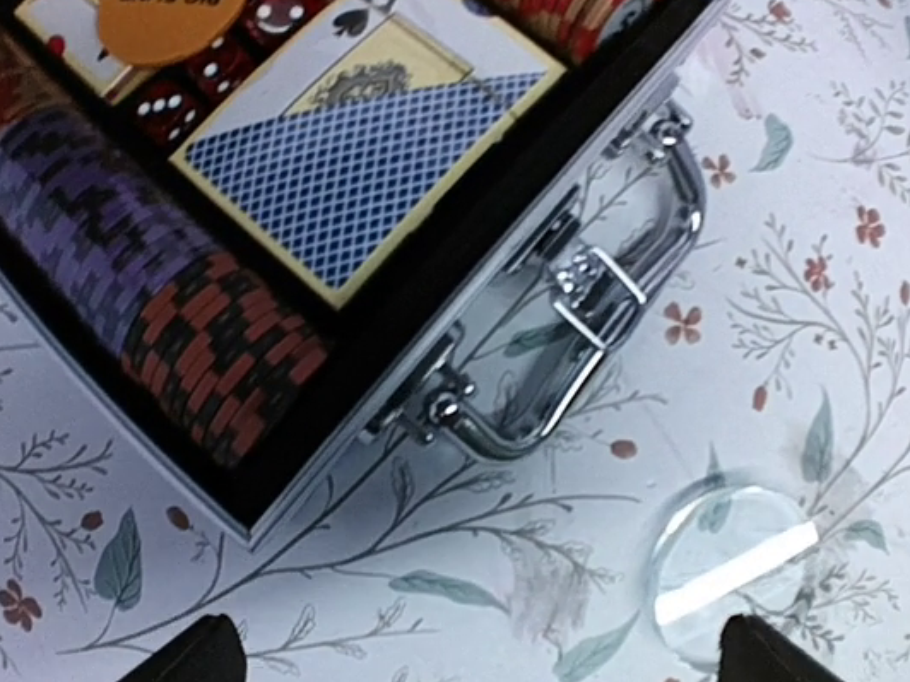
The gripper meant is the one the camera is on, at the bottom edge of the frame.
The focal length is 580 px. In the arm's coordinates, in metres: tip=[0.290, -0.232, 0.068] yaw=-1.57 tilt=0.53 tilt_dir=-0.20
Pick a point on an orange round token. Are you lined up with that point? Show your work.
Orange round token: at (165, 7)
Spot straight below the gripper: (454, 560)
Gap right in the picture: about -0.086 m
Gap up in the picture: about 0.154 m
Picture right, in the arm's axes = (cos(yaw), sin(yaw)) = (cos(-1.57), sin(-1.57)) = (0.001, -1.000)
Picture up, in the arm's axes = (-sin(yaw), cos(yaw)) = (1.000, 0.001)
Move = gap right * picture right + gap up * picture up = -0.086 * (0.001, -1.000) + 0.154 * (1.000, 0.001) = (0.154, 0.086) m
Target = tip + move = (0.290, -0.232) + (0.154, 0.086) = (0.444, -0.146) m
Distance to move = sqrt(0.154^2 + 0.086^2) = 0.176 m
Lined up (within 0.02 m)? 0.176 >= 0.02, so no
